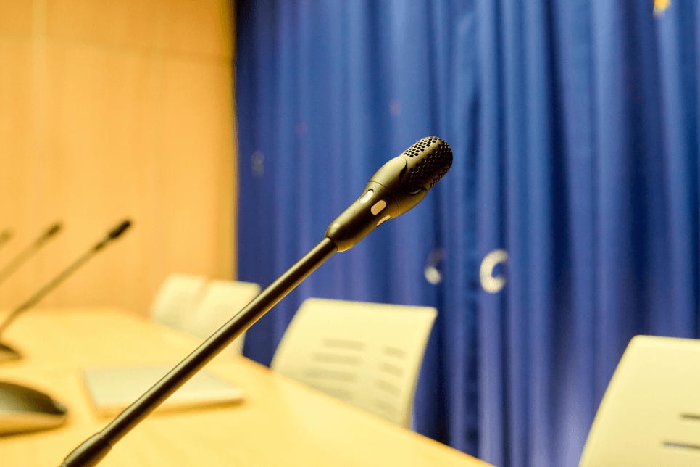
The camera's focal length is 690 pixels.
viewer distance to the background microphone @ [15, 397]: 1.10m
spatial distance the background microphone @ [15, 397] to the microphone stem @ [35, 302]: 0.20m
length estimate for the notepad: 0.29m
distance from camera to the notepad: 1.34m
